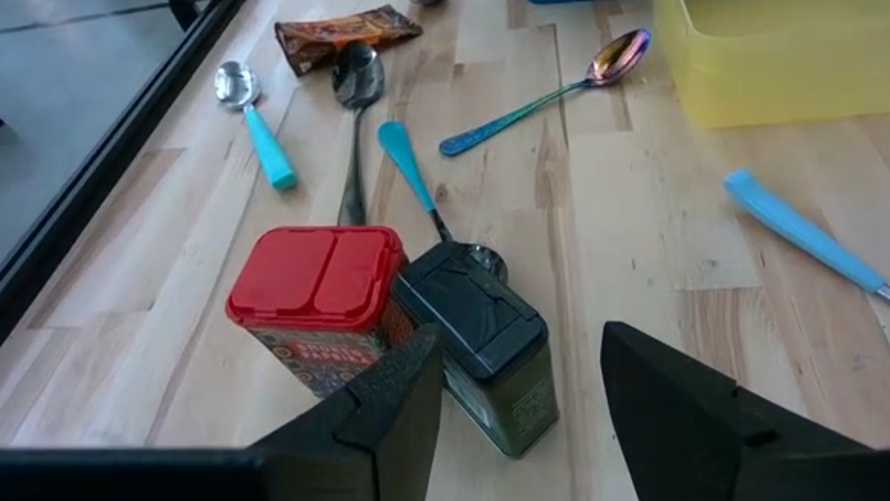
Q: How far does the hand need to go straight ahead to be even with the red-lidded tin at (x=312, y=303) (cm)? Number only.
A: 6.9
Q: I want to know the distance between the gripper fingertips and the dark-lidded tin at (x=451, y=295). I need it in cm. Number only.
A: 6.6
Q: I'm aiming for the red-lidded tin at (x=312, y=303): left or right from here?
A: left
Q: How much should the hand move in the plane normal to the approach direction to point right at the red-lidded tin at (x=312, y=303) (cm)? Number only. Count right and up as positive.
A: (-7.1, -2.3)
